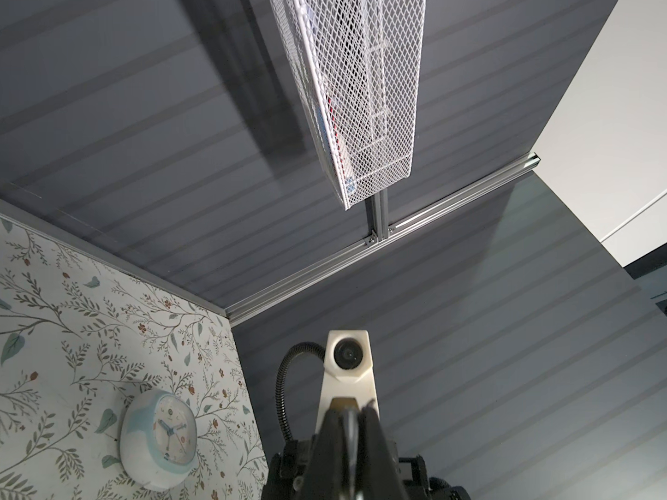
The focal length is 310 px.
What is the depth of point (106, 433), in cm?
33.9
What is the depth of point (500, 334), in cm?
73.7
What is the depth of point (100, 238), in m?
0.473
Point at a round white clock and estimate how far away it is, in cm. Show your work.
Position in the image: (159, 437)
Opposite edges: (120, 441), (196, 439)
Size in the image = √((196 − 120)² + (441 − 439)²) = 76 px
Real size ≈ 9.6 cm
Depth = focal length × real size / size in the image = 310 × 9.6 / 76 = 39.2 cm
